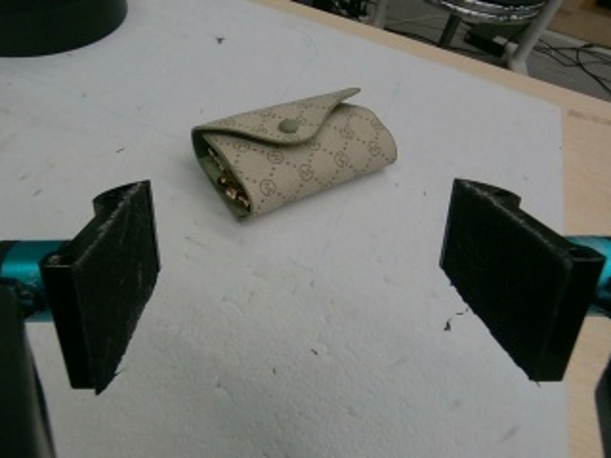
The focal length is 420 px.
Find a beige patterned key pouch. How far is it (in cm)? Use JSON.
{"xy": [279, 151], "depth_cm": 21.4}
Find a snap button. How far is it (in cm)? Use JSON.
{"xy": [289, 126], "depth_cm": 21.8}
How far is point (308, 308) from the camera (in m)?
0.19
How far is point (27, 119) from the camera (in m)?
0.25
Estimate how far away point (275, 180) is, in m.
0.21
